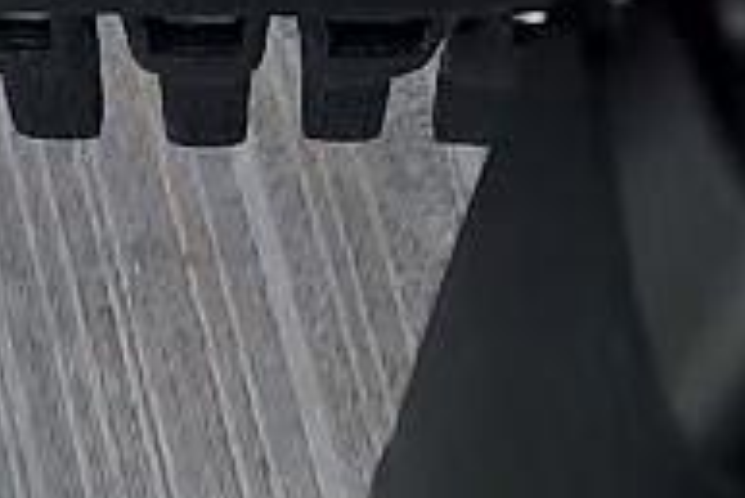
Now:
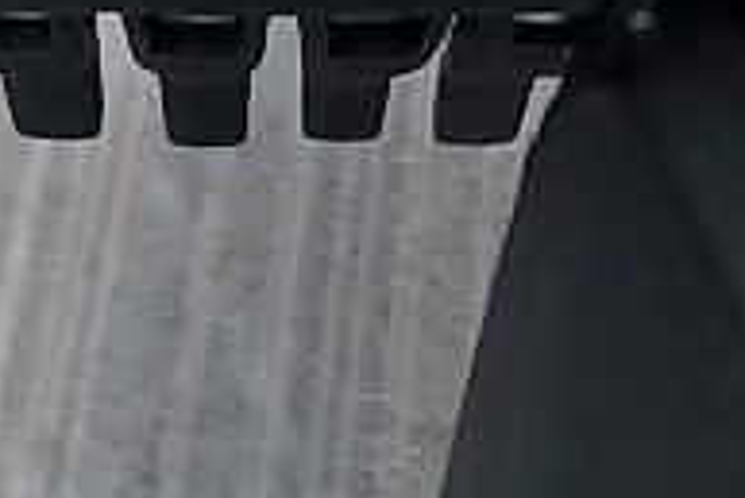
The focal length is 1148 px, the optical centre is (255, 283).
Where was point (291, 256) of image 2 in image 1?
out of view
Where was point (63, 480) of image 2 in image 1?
out of view
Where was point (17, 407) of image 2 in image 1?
out of view
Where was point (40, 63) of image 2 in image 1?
on the gripper
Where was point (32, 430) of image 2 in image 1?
out of view
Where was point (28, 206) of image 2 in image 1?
out of view
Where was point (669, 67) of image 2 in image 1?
on the gripper
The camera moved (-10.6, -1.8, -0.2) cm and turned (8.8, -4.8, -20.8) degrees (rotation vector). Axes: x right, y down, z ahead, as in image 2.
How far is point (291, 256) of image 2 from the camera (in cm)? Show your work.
In image 1: out of view, so can't triangulate
Estimated depth ~ 65.4 cm
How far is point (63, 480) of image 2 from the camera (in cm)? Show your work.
In image 1: out of view, so can't triangulate
Estimated depth ~ 61.7 cm
